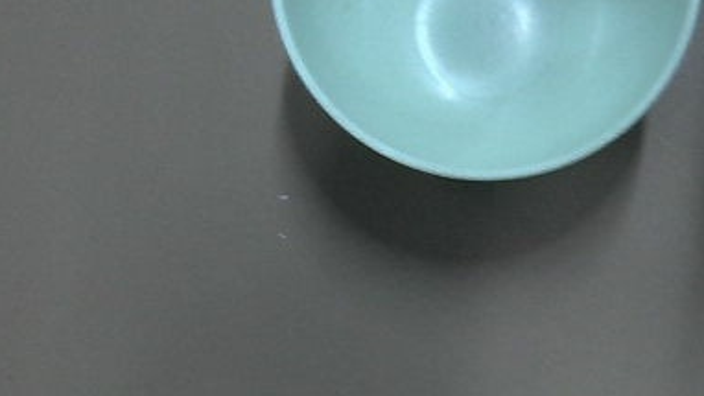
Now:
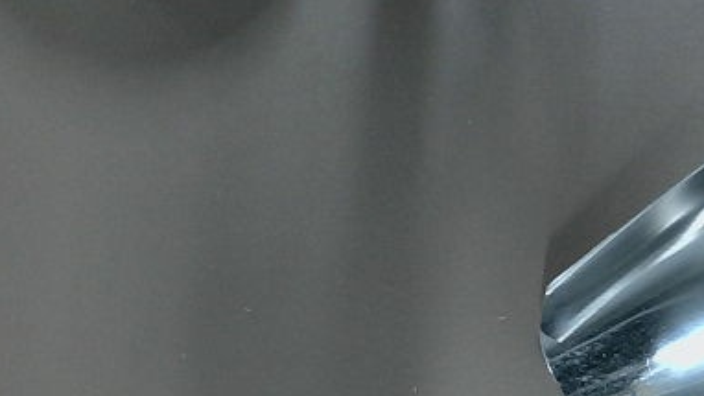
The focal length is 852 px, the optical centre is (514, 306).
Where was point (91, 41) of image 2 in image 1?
[408, 237]
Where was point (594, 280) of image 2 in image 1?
out of view
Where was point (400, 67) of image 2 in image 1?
out of view
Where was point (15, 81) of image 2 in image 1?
[326, 272]
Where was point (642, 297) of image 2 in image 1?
out of view
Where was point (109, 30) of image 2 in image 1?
[428, 227]
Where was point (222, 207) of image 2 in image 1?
out of view
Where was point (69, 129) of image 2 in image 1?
[378, 326]
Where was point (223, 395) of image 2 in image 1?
out of view
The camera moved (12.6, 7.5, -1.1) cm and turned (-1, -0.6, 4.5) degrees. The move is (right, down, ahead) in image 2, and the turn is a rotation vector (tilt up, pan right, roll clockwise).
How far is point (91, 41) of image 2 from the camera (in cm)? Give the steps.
Match in image 1: (408, 237)
Lens distortion: small
With the camera's turn undone = (408, 237) rotated by (1, 0.6, -4.5) degrees = (411, 230)
Disparity in x = 411 - 91 = 320 px
Pixels from centre = 411 - 514 = -103 px
Depth = (focal length · move right - pixels from centre · move ahead) / disparity = (852 · 12.6 - (-103) · (-1.1)) / 320 = (10735.2 - 113.3) / 320 = 10621.9 / 320 = 33.2 cm
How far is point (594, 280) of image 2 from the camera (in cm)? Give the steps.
Match in image 1: out of view, so can't triangulate
Depth by eye ≈ 31.0 cm
